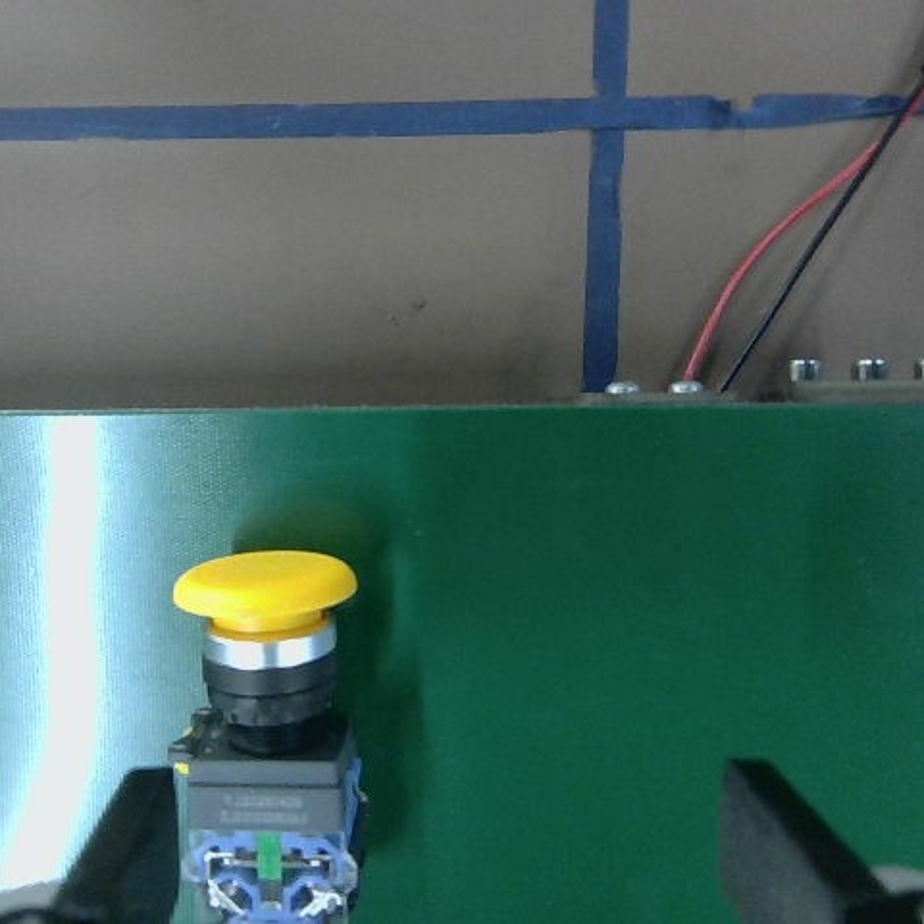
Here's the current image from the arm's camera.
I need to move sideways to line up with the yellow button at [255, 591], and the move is 3.8 cm left.
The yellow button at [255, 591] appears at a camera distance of 18.9 cm.
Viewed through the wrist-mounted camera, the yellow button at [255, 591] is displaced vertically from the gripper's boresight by 2.7 cm up.
